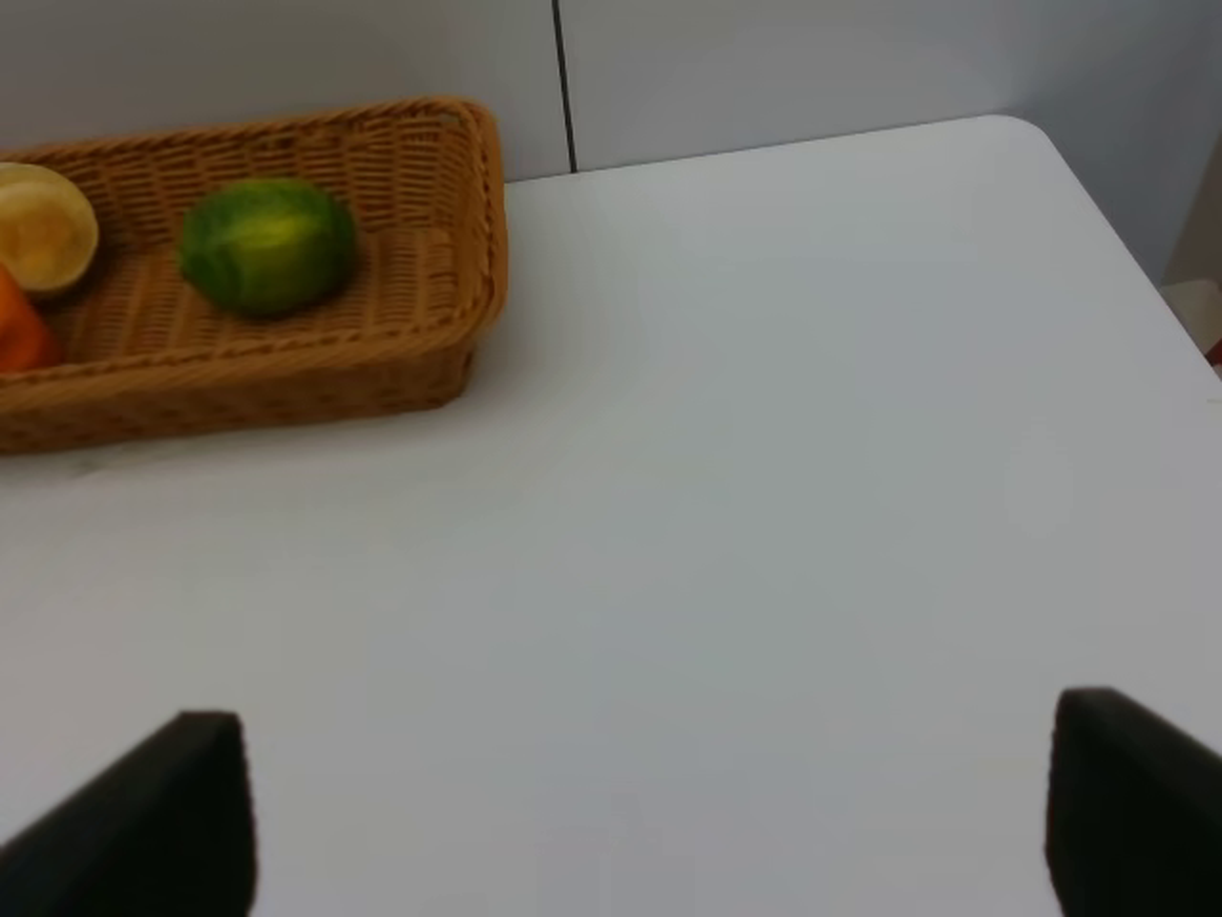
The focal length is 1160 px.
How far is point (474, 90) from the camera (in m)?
0.635
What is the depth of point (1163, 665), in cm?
42.3
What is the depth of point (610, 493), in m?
0.498
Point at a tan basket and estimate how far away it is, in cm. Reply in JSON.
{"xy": [163, 363], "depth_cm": 49.4}
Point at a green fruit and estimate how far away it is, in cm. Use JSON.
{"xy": [270, 243], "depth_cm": 54.6}
